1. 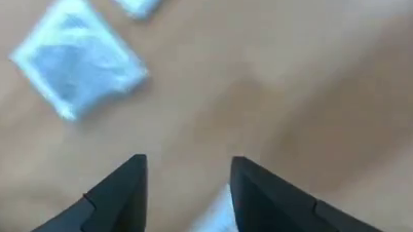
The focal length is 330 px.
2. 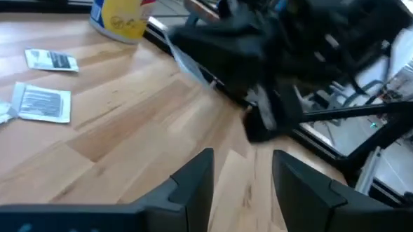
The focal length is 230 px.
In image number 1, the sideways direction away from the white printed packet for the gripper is right.
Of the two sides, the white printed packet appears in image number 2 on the left.
